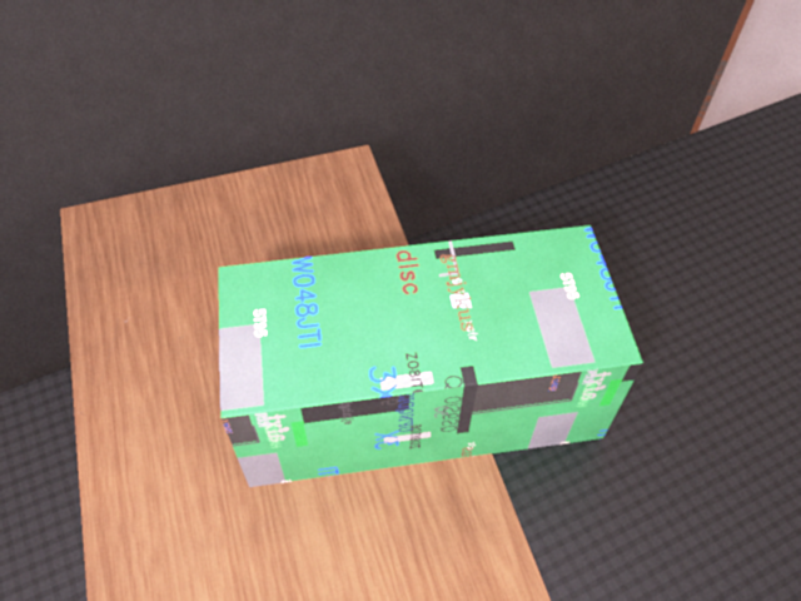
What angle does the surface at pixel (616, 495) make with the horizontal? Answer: 0 degrees
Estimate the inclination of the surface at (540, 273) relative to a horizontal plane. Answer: 0 degrees
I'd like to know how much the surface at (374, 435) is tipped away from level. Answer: 90 degrees
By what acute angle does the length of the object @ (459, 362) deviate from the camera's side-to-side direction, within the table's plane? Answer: 9 degrees
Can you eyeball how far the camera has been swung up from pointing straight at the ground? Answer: 35 degrees
